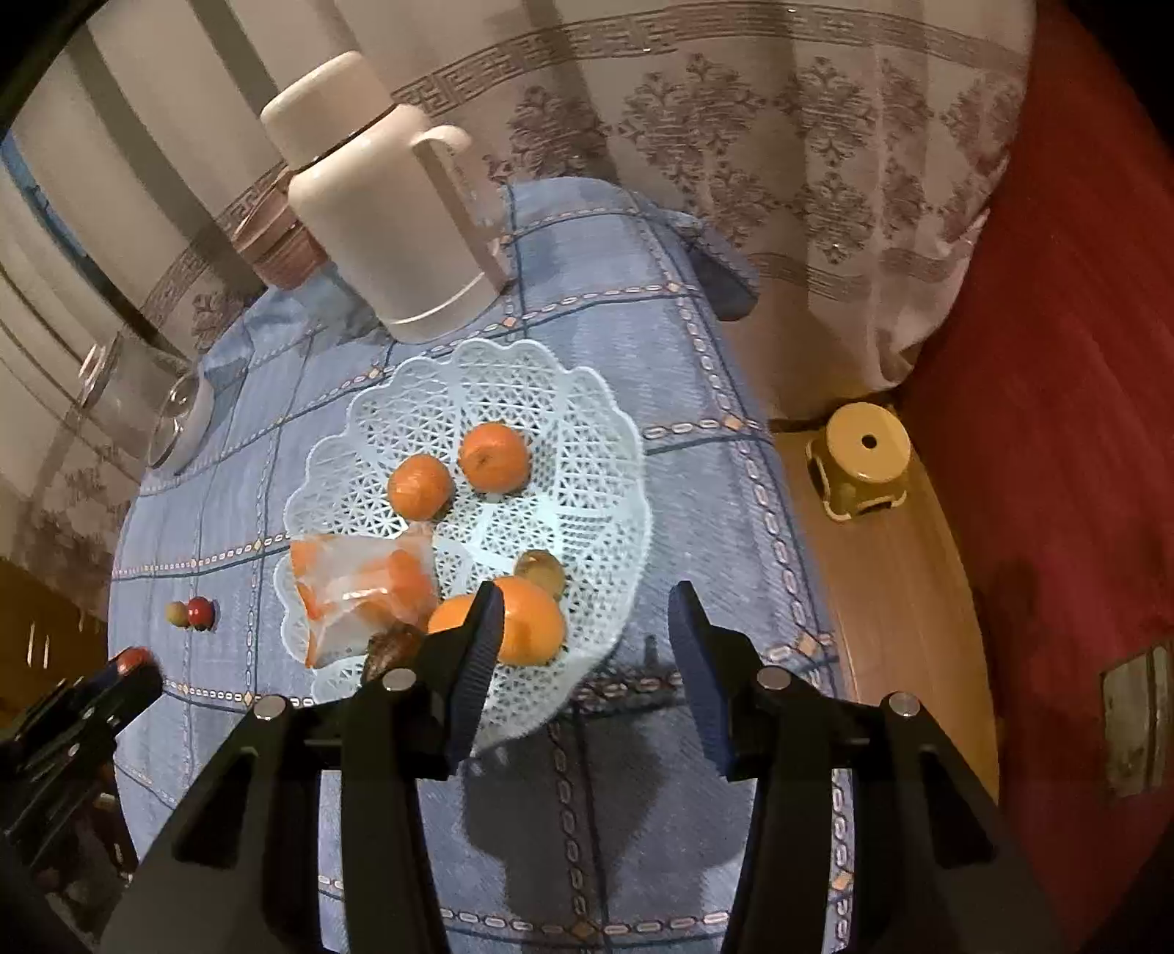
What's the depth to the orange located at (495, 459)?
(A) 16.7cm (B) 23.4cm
(B) 23.4cm
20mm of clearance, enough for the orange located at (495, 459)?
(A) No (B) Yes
(A) No
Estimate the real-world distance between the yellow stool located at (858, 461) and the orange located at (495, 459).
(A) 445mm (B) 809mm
(B) 809mm
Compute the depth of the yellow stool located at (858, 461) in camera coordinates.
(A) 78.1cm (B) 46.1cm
(A) 78.1cm
